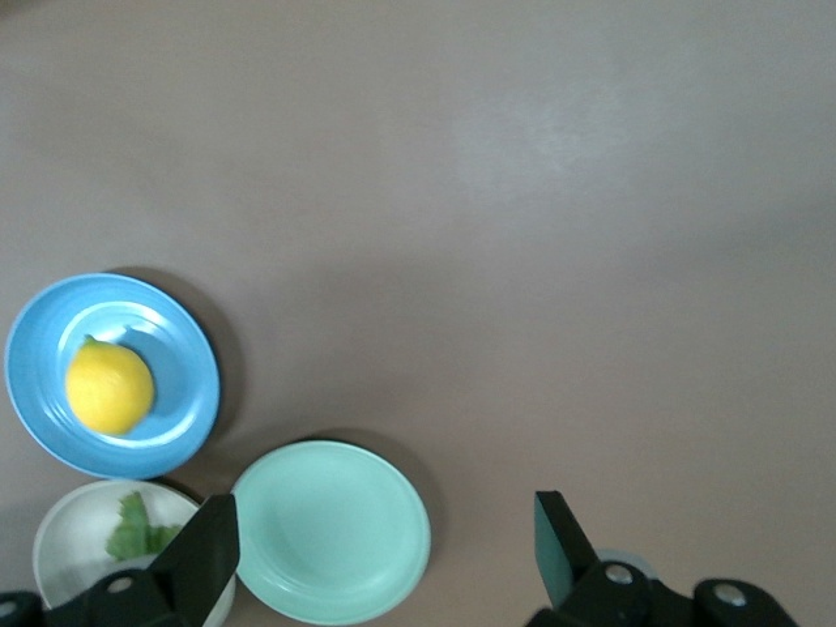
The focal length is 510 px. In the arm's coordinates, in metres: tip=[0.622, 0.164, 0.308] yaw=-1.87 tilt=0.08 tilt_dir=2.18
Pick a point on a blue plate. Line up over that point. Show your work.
Blue plate: at (111, 307)
Going straight down, the gripper lands at: (422, 321)
Error right in the image ≈ -0.286 m
Error up in the image ≈ 0.017 m
Image right, in the arm's axes = (cos(yaw), sin(yaw)) = (cos(-1.87), sin(-1.87)) = (-0.295, -0.956)
Image up, in the arm's axes = (-sin(yaw), cos(yaw)) = (0.956, -0.295)
Move = error right × image right + error up × image up = -0.286 × (-0.295, -0.956) + 0.017 × (0.956, -0.295) = (0.101, 0.268) m
New position = tip + move = (0.622, 0.164) + (0.101, 0.268) = (0.723, 0.432) m
Length of the move = √(0.101² + 0.268²) = 0.286 m
Lined up before moving (within 0.02 m)? 0.286 ≥ 0.02, so no
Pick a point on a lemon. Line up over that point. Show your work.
Lemon: at (109, 384)
Going straight down, the gripper lands at: (422, 321)
Error right in the image ≈ -0.263 m
Error up in the image ≈ -0.041 m
Image right, in the arm's axes = (cos(yaw), sin(yaw)) = (cos(-1.87), sin(-1.87)) = (-0.295, -0.956)
Image up, in the arm's axes = (-sin(yaw), cos(yaw)) = (0.956, -0.295)
Move = error right × image right + error up × image up = -0.263 × (-0.295, -0.956) + (-0.041) × (0.956, -0.295) = (0.038, 0.264) m
New position = tip + move = (0.622, 0.164) + (0.038, 0.264) = (0.660, 0.428) m
Length of the move = √(0.038² + 0.264²) = 0.267 m
Lined up before moving (within 0.02 m)? 0.267 ≥ 0.02, so no
